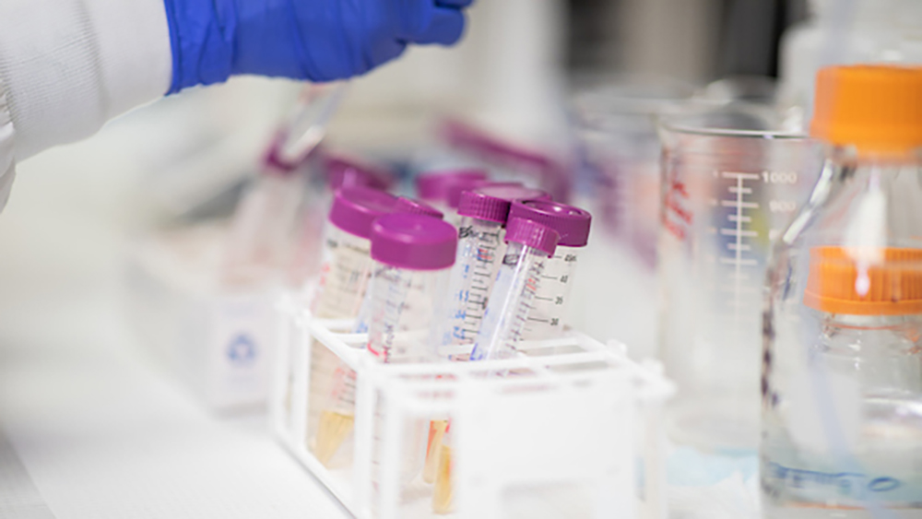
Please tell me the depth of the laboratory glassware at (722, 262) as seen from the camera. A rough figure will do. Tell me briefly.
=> Approximately 533 mm.
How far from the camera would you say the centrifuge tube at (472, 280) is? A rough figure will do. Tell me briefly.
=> Estimated at 479 mm.
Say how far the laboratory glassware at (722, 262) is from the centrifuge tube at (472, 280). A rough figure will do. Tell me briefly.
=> About 117 mm.
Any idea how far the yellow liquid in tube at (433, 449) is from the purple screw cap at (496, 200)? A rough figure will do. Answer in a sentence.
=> It's about 94 mm.
